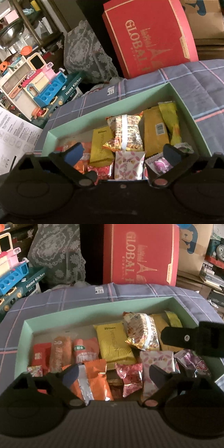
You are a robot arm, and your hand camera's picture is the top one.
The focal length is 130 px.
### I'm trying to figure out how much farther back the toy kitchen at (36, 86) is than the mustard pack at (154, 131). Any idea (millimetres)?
559

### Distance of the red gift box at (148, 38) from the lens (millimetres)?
434

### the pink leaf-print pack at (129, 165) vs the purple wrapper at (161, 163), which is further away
pink leaf-print pack

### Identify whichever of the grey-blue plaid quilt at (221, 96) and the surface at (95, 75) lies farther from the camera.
surface at (95, 75)

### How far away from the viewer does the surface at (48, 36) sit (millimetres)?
981

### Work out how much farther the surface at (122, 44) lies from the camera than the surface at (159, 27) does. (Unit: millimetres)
96

